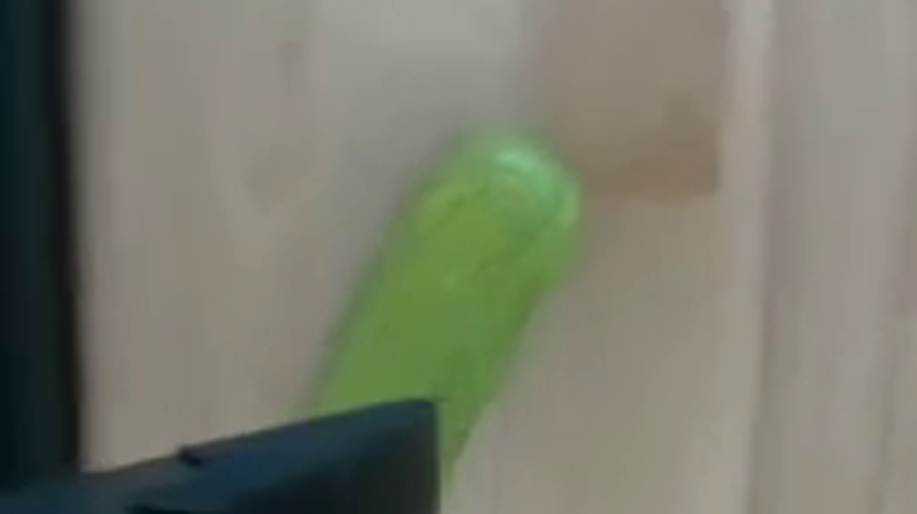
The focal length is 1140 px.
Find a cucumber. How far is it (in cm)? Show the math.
Location: (460, 284)
Edges: (375, 250), (523, 336)
Apparent size = sqrt((523 - 375)**2 + (336 - 250)**2) = 171 px
True size ~ 3.6 cm
Distance from the camera = focal length * true size / apparent size = 1140 * 3.6 / 171 = 24.0 cm
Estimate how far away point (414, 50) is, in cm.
25.7
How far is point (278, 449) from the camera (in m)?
0.08
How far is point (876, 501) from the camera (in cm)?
27.7
